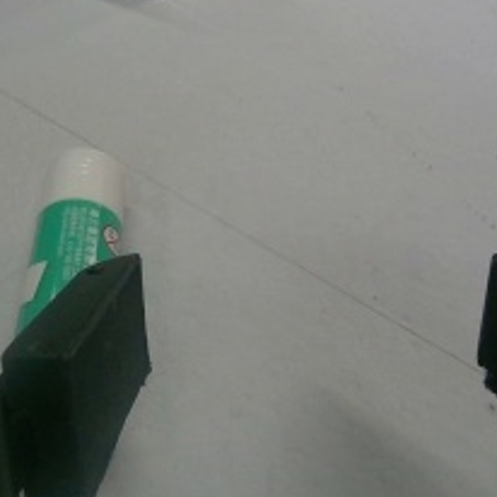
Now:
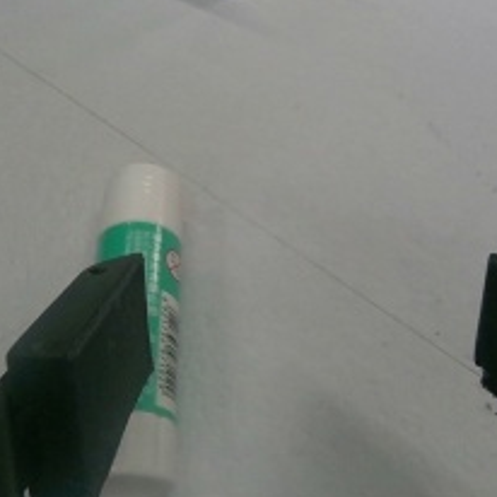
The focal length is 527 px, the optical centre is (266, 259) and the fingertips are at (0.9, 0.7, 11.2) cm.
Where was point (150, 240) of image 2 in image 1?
[87, 215]
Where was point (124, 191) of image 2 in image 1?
[62, 174]
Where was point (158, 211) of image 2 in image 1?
[96, 191]
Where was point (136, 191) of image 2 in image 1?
[74, 173]
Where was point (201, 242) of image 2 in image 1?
[145, 226]
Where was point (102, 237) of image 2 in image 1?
[41, 218]
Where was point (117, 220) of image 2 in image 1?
[54, 200]
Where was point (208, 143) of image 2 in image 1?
[151, 136]
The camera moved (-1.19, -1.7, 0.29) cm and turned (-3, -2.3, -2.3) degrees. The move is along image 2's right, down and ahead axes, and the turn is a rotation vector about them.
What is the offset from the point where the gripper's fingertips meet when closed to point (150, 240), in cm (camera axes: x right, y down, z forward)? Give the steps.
Match in image 1: (87, 215)
Lens distortion: small
Without the rotation = (87, 215) rotated by (3, 2.3, 2.3) degrees = (112, 181)
Parallax in y = 181 - 240 = -59 px
Pixels from centre = 181 - 259 = -78 px
Depth = (focal length × move down - pixels from centre × move ahead) / parallax = (527 × (-1.7) - (-78) × 0.29) / (-59) = (-895.9 - (-22.62)) / (-59) = -873.28 / (-59) = 14.8 cm
Right of the camera = (x - centre x) × depth / focal length = (150 - 266) × 14.8 / 527 = -3.3 cm
Down from the camera = (y - centre y) × depth / focal length = (240 - 259) × 14.8 / 527 = -0.5 cm
From the fingertips = (right, down, depth) - fingertips = (-3.3, -0.5, 14.8) - (0.9, 0.7, 11.2) = (-4.2, -1.2, 3.6) cm
Between the fingers? no
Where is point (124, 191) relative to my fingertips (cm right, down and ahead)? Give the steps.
Match in image 1: (62, 174)
Lens distortion: small
Without the rotation = (62, 174) rotated by (3, 2.3, 2.3) degrees = (88, 139)
Parallax in y = 139 - 191 = -52 px
Pixels from centre = 139 - 259 = -120 px
Depth = (focal length × move down - pixels from centre × move ahead) / parallax = (527 × (-1.7) - (-120) × 0.29) / (-52) = (-895.9 - (-34.8)) / (-52) = -861.1 / (-52) = 16.6 cm
Right of the camera = (x - centre x) × depth / focal length = (124 - 266) × 16.6 / 527 = -4.5 cm
Down from the camera = (y - centre y) × depth / focal length = (191 - 259) × 16.6 / 527 = -2.1 cm
From the fingertips = (right, down, depth) - fingertips = (-4.5, -2.1, 16.6) - (0.9, 0.7, 11.2) = (-5.4, -2.8, 5.4) cm
Between the fingers? no
